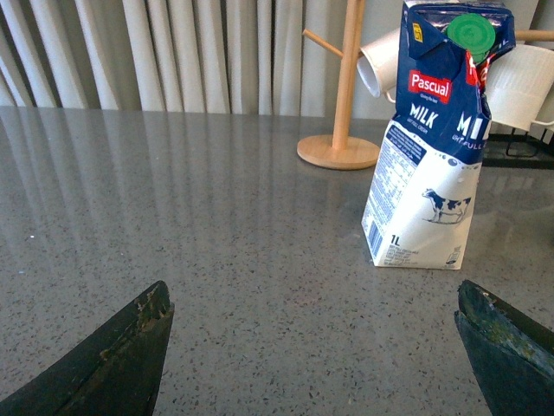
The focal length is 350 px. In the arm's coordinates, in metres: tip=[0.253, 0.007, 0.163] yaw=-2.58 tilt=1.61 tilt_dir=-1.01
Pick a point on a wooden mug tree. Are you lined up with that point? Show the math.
Wooden mug tree: pixel (342, 104)
Spot straight below the gripper: below the picture
Offset right in the picture: about 0.085 m
Offset up in the picture: about 0.417 m
Picture right, in the arm's axes = (cos(yaw), sin(yaw)) = (cos(-2.58), sin(-2.58)) = (-0.846, -0.533)
Picture up, in the arm's axes = (-sin(yaw), cos(yaw)) = (0.533, -0.846)
Move = offset right * picture right + offset up * picture up = 0.085 * (-0.846, -0.533) + 0.417 * (0.533, -0.846) = (0.150, -0.398) m
New position = tip + move = (0.253, 0.007) + (0.150, -0.398) = (0.403, -0.391) m
Length of the move = sqrt(0.150^2 + (-0.398)^2) = 0.425 m
Lined up (within 0.02 m)? 0.425 >= 0.02, so no
